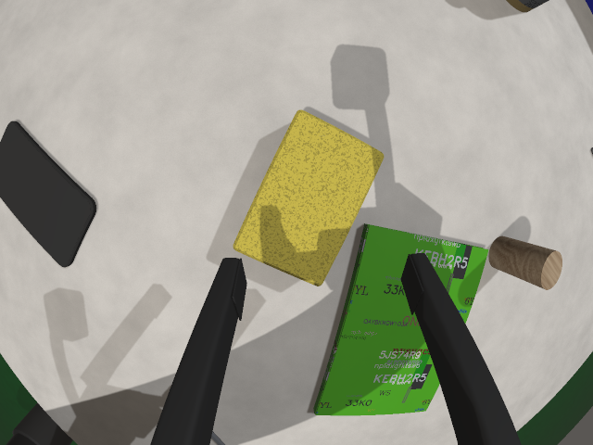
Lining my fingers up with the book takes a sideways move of 0.063 meters right.
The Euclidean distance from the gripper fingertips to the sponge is 0.068 meters.
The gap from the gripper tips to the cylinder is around 0.195 meters.
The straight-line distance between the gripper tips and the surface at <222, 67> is 0.175 meters.
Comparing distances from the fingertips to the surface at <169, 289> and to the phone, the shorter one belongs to the surface at <169, 289>.
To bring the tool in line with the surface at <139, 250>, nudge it left.
